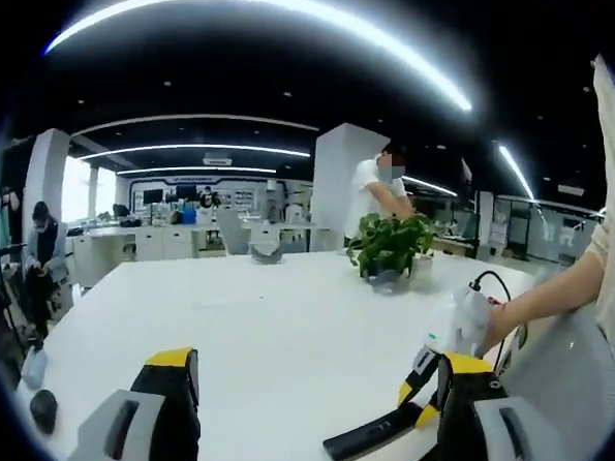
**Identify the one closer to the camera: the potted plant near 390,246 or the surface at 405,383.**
surface at 405,383

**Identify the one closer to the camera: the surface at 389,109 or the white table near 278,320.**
white table near 278,320

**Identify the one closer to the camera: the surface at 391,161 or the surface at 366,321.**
surface at 366,321

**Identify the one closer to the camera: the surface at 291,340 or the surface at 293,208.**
surface at 291,340

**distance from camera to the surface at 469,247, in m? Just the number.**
1.522

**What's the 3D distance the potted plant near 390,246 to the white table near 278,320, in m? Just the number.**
0.511

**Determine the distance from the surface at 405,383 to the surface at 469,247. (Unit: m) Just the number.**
1.804

